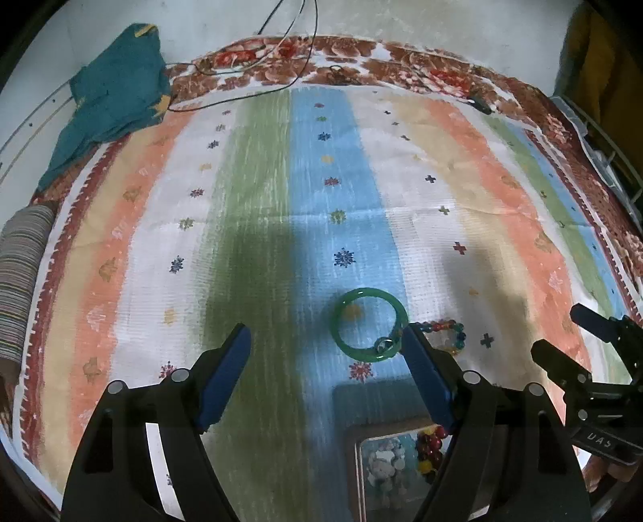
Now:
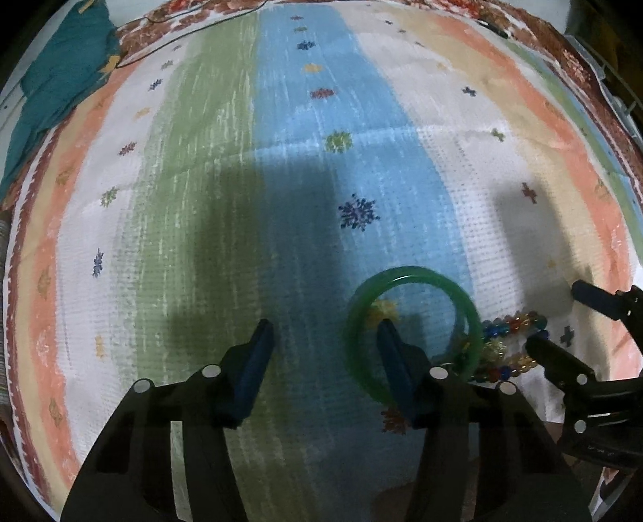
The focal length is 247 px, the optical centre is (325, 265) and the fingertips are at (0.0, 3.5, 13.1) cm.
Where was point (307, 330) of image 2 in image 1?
[311, 315]
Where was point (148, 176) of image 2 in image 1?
[215, 217]
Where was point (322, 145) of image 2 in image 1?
[328, 217]
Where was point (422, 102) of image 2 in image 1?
[393, 190]
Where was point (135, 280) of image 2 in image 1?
[209, 278]
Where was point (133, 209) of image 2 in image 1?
[206, 236]
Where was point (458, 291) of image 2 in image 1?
[397, 303]
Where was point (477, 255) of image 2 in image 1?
[411, 284]
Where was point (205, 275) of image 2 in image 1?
[256, 282]
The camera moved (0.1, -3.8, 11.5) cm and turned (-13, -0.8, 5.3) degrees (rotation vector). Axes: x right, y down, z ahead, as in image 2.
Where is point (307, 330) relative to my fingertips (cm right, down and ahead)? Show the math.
Same point in image 1: (311, 315)
Lens distortion: small
Corrected for the turn = (311, 315) rotated by (13, 0.8, -5.3) degrees = (317, 259)
Shift in y = 259 - 330 = -71 px
Pixels from centre = 259 - 265 = -6 px
Depth = (focal length · move down - pixels from centre · move ahead) / shift = (247 · (-3.8) - (-6) · 11.5) / (-71) = (-938.6 - (-69)) / (-71) = -869.6 / (-71) = 12.2 cm
Right of the camera ≈ -0.9 cm
Down from the camera ≈ 3.4 cm
From the fingertips = (right, down, depth) - fingertips = (-0.9, 3.4, 12.2) - (0.0, 3.5, 13.1) = (-0.9, -0.1, -0.9) cm
Is that point where the fingertips would close? yes
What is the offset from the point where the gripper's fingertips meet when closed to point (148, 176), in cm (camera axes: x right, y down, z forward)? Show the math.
Same point in image 1: (215, 217)
Lens distortion: too large to triangulate
Estimated depth ≈ 14.7 cm
Right of the camera ≈ -13.9 cm
Down from the camera ≈ -6.9 cm
From the fingertips = (right, down, depth) - fingertips = (-13.9, -6.9, 14.7) - (0.0, 3.5, 13.1) = (-13.9, -10.4, 1.6) cm
Is that point where the fingertips would close? no
